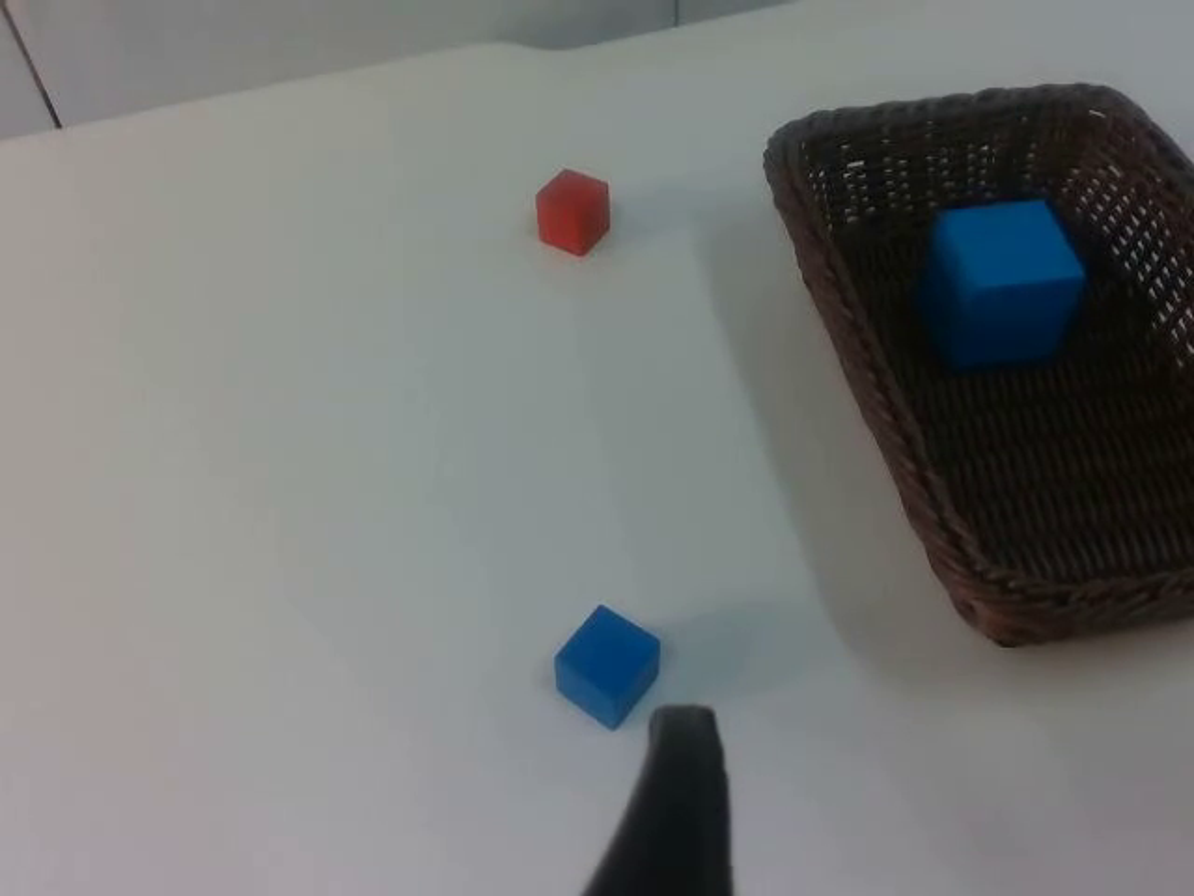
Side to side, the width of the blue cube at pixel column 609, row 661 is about 3 centimeters.
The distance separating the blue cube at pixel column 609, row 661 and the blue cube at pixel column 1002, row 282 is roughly 23 centimeters.
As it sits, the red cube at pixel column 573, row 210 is 3 centimeters tall.
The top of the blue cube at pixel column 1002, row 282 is 7 centimeters above the table.
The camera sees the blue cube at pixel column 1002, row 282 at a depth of 48 centimeters.
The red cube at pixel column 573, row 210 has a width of 4 centimeters.
